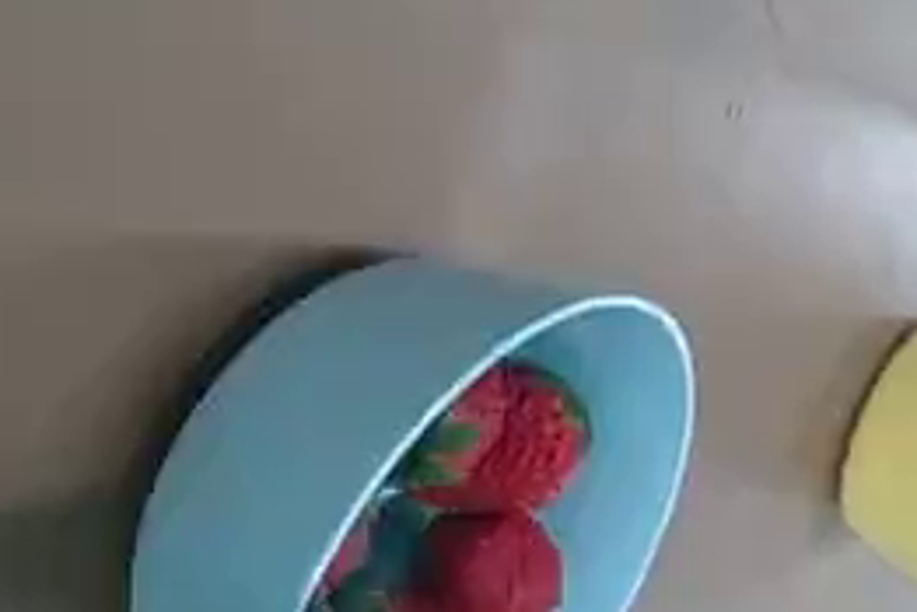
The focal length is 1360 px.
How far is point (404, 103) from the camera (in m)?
0.243
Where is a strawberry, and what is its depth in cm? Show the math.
Location: (491, 568)
Edge pixels: (421, 584), (561, 584)
Apparent size = 561 - 421 = 140 px
True size: about 2.9 cm
Distance from the camera = focal length * true size / apparent size = 1360 * 2.9 / 140 = 28.2 cm
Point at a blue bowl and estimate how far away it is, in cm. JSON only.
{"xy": [292, 445], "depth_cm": 20.2}
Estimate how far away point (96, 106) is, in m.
0.189
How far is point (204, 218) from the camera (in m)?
0.214
